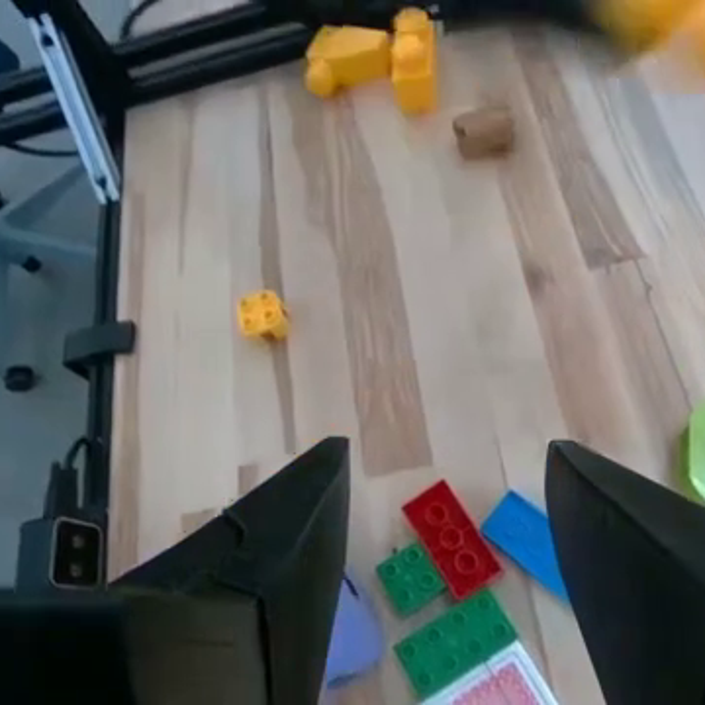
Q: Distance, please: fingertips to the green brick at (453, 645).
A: 11 in
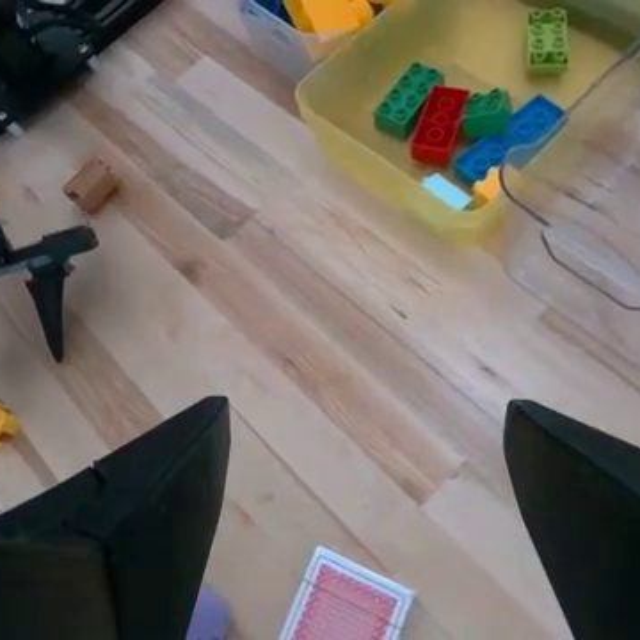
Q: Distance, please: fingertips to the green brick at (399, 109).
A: 17 in
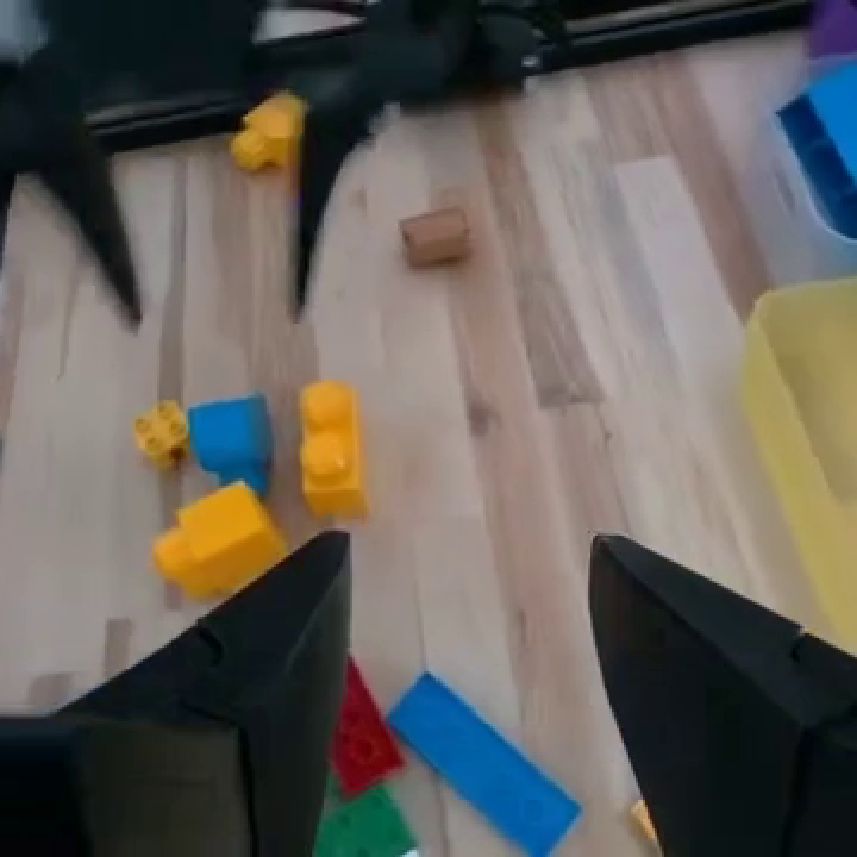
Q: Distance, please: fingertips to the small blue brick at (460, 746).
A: 12 in
